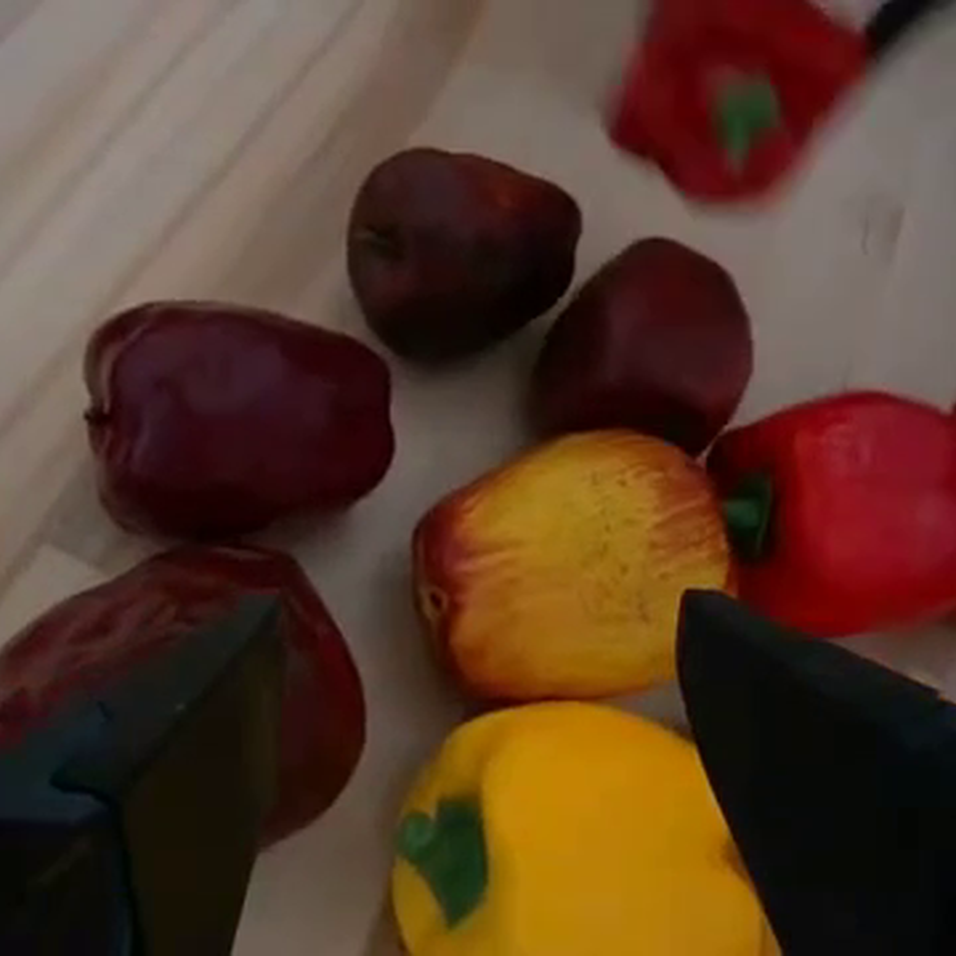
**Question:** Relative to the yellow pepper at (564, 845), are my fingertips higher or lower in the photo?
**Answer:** In the photo, the fingertips appear higher than the yellow pepper at (564, 845).

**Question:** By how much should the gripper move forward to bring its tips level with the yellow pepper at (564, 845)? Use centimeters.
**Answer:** Estimated 5.4 centimetres.

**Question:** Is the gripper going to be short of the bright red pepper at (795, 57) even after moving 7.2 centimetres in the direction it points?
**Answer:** yes

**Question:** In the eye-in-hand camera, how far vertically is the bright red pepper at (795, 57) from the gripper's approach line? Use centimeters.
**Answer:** A correction of 8.2 centimetres up.

